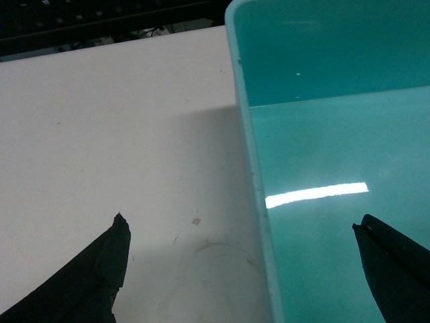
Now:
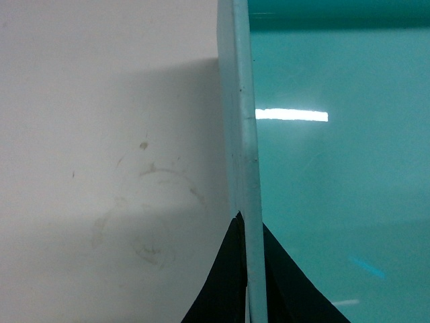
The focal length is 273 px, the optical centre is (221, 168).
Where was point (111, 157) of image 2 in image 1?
[167, 236]
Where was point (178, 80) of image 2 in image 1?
[220, 153]
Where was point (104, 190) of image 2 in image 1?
[164, 270]
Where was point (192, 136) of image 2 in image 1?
[241, 206]
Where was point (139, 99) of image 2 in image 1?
[186, 176]
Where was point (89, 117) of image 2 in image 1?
[141, 200]
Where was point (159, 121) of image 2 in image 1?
[207, 195]
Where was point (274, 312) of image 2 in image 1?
on the gripper
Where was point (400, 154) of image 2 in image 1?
out of view
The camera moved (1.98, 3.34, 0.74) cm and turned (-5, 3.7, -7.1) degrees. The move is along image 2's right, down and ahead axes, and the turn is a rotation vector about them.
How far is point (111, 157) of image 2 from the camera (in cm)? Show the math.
Match in image 1: (167, 236)
Lens distortion: small
With the camera's turn undone = (167, 236) rotated by (5, -3.7, 7.1) degrees = (143, 204)
Parallax in y = 204 - 157 = 47 px
Pixels from centre = 204 - 168 = 36 px
Depth = (focal length · move down - pixels from centre · move ahead) / parallax = (273 · 3.34 - 36 · 0.74) / 47 = (911.82 - 26.64) / 47 = 885.18 / 47 = 18.8 cm
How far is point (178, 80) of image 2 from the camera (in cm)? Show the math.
Match in image 1: (220, 153)
Lens distortion: small
With the camera's turn undone = (220, 153) rotated by (5, -3.7, 7.1) degrees = (206, 128)
Parallax in y = 128 - 80 = 48 px
Pixels from centre = 128 - 168 = -40 px
Depth = (focal length · move down - pixels from centre · move ahead) / parallax = (273 · 3.34 - (-40) · 0.74) / 48 = (911.82 - (-29.6)) / 48 = 941.42 / 48 = 19.6 cm
